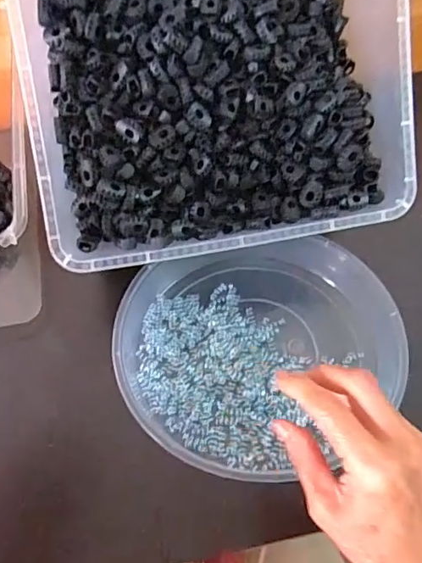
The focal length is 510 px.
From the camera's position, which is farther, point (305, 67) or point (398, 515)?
point (305, 67)

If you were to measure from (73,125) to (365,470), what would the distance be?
33.3cm

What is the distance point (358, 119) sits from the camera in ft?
1.440

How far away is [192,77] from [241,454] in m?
0.306

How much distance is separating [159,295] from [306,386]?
0.216 metres

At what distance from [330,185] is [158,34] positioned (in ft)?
0.598

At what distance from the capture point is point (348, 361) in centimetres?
44.2

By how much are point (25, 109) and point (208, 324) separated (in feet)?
0.737

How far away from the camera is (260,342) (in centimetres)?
44.7

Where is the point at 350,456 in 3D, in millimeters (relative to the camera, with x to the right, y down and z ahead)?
(72, 91, 261)

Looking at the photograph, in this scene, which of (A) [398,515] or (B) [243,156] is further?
(B) [243,156]

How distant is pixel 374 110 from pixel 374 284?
14.9cm

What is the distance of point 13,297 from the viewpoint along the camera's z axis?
46.9 cm

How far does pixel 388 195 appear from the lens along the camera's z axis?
440 millimetres

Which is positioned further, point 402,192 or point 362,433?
point 402,192

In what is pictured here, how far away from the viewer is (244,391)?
419mm

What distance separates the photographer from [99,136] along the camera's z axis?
0.415 m

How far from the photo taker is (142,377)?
1.398 ft

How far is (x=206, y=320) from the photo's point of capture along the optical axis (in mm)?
457

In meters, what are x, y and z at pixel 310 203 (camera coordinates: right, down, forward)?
(0.082, -0.064, 0.428)

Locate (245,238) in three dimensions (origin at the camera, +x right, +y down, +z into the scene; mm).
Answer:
(27, -34, 413)
